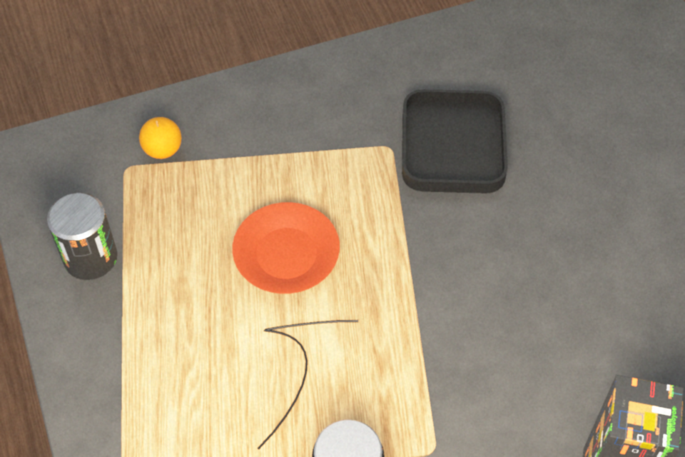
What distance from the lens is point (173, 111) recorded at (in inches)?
68.94

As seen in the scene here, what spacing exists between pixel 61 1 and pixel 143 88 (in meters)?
0.379

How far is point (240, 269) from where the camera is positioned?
1577 mm

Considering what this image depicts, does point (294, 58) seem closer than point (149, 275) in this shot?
No

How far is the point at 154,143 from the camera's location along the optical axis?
5.442ft

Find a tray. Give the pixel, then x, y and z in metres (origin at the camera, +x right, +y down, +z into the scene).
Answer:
(454, 141), at (0.163, -0.127, 1.715)

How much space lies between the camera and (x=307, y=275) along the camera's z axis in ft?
5.195

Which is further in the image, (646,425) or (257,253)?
(257,253)

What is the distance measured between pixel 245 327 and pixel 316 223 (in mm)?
180

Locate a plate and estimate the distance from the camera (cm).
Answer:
(285, 248), 161.3 cm

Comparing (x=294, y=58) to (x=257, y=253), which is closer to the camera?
(x=257, y=253)

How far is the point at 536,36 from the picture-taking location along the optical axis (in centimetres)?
182.8

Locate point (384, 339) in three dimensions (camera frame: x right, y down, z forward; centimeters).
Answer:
(5.6, 14.6, 154.1)

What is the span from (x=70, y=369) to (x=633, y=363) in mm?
730

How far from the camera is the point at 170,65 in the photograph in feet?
9.692

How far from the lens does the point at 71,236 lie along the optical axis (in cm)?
150.3

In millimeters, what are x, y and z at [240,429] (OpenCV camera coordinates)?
(-128, 252, 1474)

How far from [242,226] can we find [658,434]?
2.098ft

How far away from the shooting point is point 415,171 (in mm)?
1687
